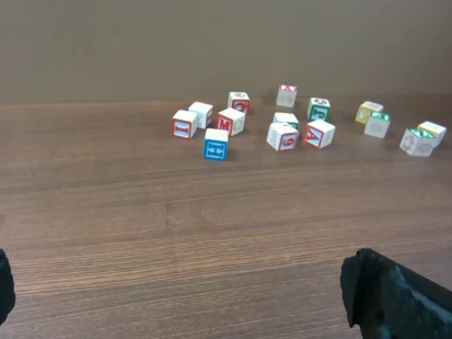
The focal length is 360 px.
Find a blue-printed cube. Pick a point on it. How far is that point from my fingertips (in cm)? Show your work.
Where the fingertips would meet: at (180, 268), depth: about 9.5 cm
Blue-printed cube: at (216, 135), depth: about 46.8 cm
Forward = object depth - fingertip depth = 46.8 - 9.5 = 37.3 cm
Right of the fingertips: about 4.4 cm
Down from the fingertips: about -4.3 cm
Straight-line distance = sqrt(forward^2 + right^2 + down^2) = sqrt(37.3^2 + 4.4^2 + (-4.3)^2) = 37.8 cm
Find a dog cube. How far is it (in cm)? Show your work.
Pixel: (320, 131)
Edge pixels: (304, 129), (332, 138)
Apparent size = sqrt((332 - 304)^2 + (138 - 129)^2) = 29 px
Real size: about 4.3 cm
Distance = focal length * real size / apparent size = 360 * 4.3 / 29 = 53.4 cm
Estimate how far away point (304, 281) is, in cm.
30.9
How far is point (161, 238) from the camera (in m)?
0.343
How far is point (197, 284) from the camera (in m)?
0.299
